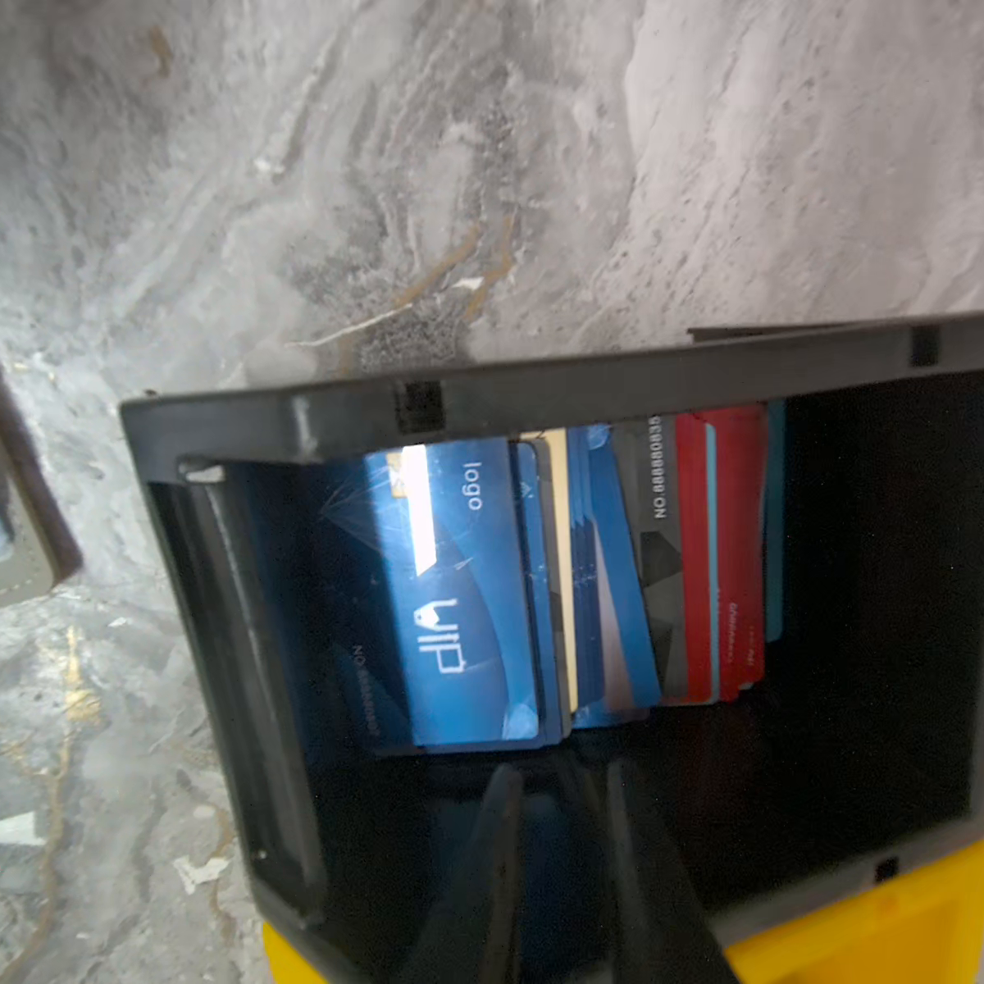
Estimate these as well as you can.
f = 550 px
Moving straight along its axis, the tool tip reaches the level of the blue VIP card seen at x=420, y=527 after 2.4 inches.
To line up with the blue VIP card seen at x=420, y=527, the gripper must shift left.
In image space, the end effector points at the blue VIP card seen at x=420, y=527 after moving up.
